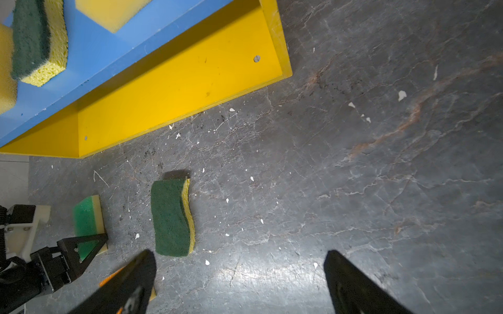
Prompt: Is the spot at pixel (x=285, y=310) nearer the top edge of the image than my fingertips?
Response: nope

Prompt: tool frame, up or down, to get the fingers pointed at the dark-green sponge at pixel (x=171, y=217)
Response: down

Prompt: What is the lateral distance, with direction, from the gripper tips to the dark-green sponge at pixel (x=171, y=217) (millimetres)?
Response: 104 millimetres left

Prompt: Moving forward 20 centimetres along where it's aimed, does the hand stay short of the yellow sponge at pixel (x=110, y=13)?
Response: nope

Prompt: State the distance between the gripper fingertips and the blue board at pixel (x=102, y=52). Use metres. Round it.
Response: 0.22 metres

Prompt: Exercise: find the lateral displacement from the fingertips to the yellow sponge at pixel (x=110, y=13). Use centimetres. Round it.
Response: 11 centimetres left

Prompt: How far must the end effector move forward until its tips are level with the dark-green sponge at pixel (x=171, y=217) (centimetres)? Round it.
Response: 15 centimetres

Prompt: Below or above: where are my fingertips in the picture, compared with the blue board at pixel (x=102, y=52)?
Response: below

